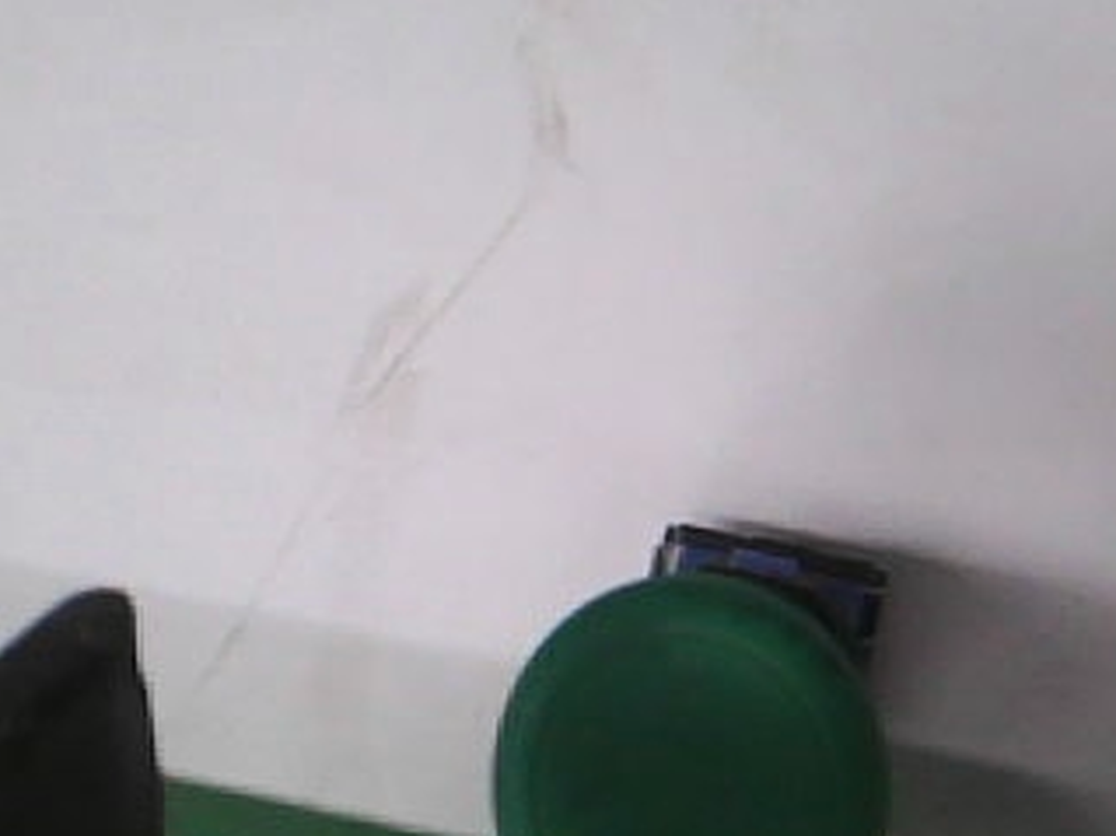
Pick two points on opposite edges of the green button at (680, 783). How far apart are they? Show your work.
True size ≈ 3.7 cm
Edges: (498, 783), (886, 783)
Apparent size = 886 − 498 = 388 px
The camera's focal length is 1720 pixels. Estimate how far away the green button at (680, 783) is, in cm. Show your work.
Distance from the camera = focal length × true size / apparent size = 1720 × 3.7 / 388 = 16.4 cm
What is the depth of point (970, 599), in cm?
23.5
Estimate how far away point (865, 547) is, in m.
0.24
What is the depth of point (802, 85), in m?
0.25
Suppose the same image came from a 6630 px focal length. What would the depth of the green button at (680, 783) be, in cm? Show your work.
Distance from the camera = focal length × true size / apparent size = 6630 × 3.7 / 388 = 63.2 cm
